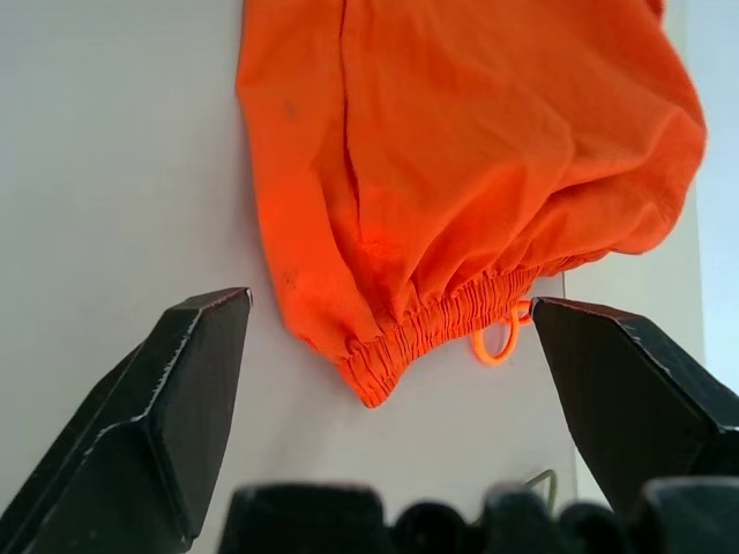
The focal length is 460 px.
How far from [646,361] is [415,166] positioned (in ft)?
0.402

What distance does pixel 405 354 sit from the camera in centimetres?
18.1

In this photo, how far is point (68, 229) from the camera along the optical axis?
0.135m

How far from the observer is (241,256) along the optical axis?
16.7 centimetres

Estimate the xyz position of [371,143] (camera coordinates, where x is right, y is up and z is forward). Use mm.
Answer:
(3, 51, 176)

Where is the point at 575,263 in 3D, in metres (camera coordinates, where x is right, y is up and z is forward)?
(0.105, 0.006, 0.224)

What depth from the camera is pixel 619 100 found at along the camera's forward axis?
0.210m

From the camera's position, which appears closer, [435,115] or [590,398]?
[590,398]

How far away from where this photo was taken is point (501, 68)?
198 millimetres

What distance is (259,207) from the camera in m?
0.160

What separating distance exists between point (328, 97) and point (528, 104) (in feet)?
0.282

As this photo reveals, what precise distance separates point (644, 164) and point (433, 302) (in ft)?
0.417

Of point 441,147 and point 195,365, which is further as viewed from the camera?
point 441,147

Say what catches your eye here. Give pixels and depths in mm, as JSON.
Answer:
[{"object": "gathered waistband", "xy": [446, 330], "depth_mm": 195}]

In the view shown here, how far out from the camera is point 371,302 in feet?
0.556

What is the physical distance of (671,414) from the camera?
61 mm

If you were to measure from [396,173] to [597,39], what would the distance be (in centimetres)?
13.8
